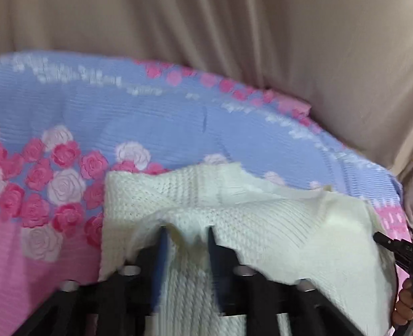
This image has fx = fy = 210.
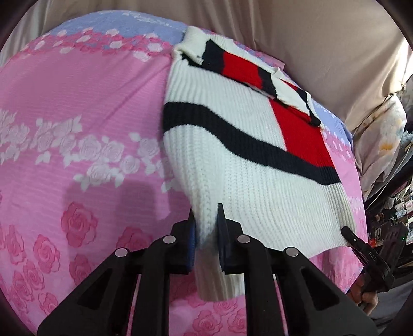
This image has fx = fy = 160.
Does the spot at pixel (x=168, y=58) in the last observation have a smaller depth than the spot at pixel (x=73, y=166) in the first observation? no
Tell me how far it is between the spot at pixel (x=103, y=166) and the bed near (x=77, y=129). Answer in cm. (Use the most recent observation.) 5.7
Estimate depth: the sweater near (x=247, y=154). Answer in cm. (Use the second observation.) 20.0
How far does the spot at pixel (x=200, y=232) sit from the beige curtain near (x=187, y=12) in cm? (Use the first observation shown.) 37.3
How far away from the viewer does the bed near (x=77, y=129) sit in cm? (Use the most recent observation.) 12.5
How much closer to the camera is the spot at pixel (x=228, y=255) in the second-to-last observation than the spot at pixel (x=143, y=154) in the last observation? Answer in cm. 5.8
